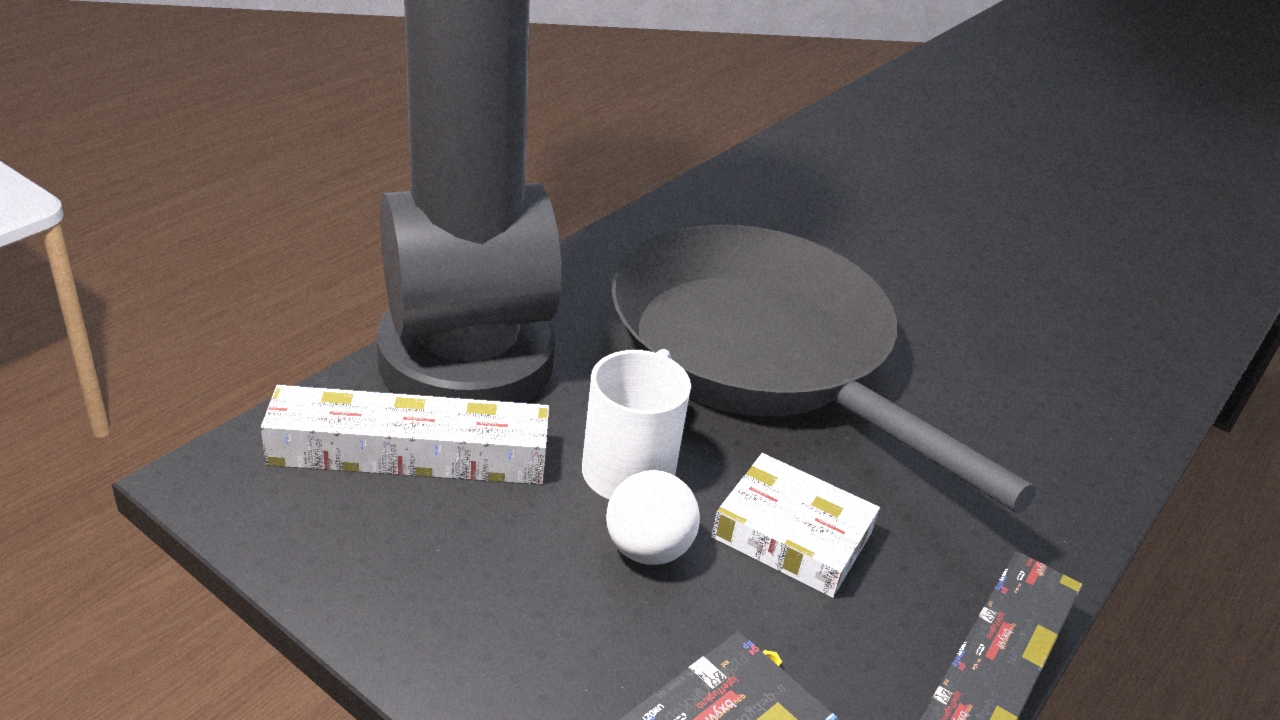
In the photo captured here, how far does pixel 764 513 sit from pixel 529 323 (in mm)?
254

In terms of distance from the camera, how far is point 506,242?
2.625 feet

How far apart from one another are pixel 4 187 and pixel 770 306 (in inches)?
52.52

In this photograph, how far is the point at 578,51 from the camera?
352.8 cm

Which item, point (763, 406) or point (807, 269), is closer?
point (763, 406)

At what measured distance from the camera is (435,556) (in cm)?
74.4

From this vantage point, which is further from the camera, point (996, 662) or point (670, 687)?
point (996, 662)

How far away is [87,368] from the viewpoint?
6.196 feet

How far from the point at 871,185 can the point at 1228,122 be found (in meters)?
0.583

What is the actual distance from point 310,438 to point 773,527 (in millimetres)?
323

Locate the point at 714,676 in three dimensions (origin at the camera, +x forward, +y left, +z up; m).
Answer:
(0.639, -0.042, -0.179)

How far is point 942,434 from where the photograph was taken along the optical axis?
804mm

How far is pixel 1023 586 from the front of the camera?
73.0 cm

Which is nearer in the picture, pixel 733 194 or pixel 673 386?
pixel 673 386

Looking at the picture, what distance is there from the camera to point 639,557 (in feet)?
2.403

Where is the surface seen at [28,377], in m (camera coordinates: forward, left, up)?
(2.081, 1.129, -0.032)

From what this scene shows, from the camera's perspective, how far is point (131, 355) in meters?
2.161
